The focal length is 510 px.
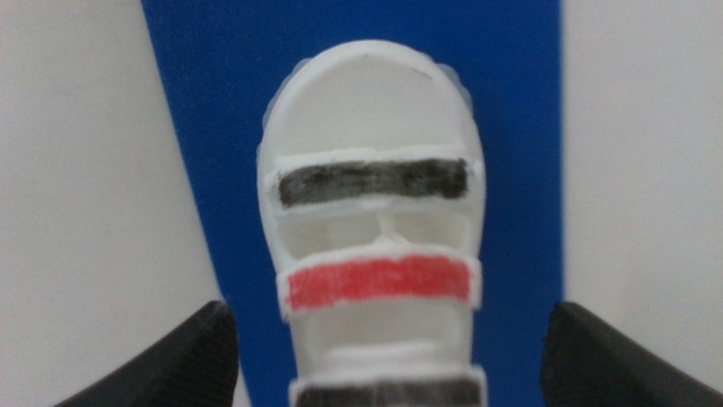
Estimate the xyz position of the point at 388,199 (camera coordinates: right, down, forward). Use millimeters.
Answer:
(6, -1, 115)

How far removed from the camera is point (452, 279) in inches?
4.63

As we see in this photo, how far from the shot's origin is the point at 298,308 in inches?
4.57

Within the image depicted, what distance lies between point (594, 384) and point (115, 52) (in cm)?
15.1

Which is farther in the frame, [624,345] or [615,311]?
[615,311]

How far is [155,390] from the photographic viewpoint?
0.077m

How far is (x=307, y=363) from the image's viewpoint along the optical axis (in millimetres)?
117

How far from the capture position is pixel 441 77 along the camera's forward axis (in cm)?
12.3

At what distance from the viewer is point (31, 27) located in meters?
0.150

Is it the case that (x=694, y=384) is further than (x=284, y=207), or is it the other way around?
(x=284, y=207)

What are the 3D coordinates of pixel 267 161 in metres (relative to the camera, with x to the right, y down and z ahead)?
(-0.023, -0.010, 0.123)

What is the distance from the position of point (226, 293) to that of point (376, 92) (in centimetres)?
9.5

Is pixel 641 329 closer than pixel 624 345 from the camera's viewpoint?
No

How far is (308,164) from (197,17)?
2.69 inches

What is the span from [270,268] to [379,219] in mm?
71

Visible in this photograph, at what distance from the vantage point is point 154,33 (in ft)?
0.501

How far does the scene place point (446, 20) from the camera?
15.1cm

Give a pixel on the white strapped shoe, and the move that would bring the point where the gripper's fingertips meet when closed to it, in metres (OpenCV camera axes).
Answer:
(373, 226), offset (-0.004, -0.026, -0.003)
